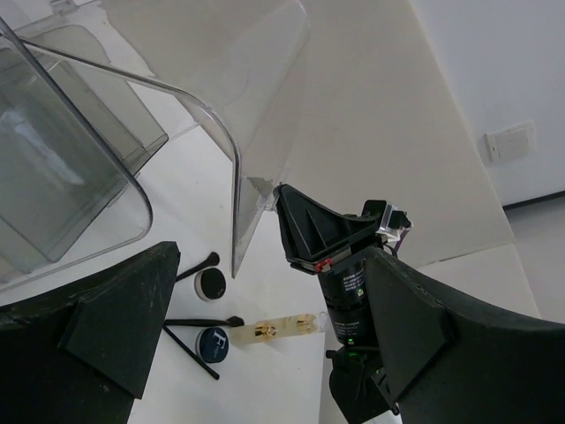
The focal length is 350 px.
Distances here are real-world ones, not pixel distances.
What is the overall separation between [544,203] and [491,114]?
0.37 m

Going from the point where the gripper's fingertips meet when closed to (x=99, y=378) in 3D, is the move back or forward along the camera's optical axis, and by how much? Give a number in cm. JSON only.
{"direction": "back", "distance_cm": 6.0}

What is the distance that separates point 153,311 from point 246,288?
0.69 metres

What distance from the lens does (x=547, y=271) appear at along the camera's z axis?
0.82 meters

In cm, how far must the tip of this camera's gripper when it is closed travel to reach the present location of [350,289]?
25.1

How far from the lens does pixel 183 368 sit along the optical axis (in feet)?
1.94

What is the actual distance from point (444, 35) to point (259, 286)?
64.0 cm

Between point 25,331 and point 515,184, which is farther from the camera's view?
point 515,184

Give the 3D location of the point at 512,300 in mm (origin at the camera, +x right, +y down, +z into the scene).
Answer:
(563, 209, 840)

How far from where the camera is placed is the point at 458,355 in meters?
0.07

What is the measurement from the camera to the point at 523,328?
0.06m

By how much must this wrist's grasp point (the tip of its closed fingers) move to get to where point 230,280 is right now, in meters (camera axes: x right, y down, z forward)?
(-0.107, 0.126, 0.611)

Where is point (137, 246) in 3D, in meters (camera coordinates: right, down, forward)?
(-0.245, 0.052, 0.584)

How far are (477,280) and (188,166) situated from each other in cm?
79.8

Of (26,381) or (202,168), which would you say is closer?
(26,381)

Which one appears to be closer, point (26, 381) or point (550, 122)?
point (26, 381)

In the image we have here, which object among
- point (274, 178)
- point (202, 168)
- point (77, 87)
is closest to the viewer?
point (274, 178)

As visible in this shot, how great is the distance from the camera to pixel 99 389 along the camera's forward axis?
3.54 inches

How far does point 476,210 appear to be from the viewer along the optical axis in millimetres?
856

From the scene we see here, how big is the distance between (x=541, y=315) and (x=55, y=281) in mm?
964

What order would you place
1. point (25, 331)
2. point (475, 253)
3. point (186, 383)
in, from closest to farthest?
point (25, 331)
point (186, 383)
point (475, 253)

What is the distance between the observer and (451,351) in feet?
0.24

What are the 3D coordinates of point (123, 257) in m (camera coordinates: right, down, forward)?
(-0.256, 0.068, 0.555)

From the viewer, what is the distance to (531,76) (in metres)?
0.63

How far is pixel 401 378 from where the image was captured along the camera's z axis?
0.10 meters

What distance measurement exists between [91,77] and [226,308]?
48.2 centimetres

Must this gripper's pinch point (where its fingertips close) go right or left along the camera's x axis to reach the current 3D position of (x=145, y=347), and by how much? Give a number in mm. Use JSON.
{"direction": "left", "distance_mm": 41}
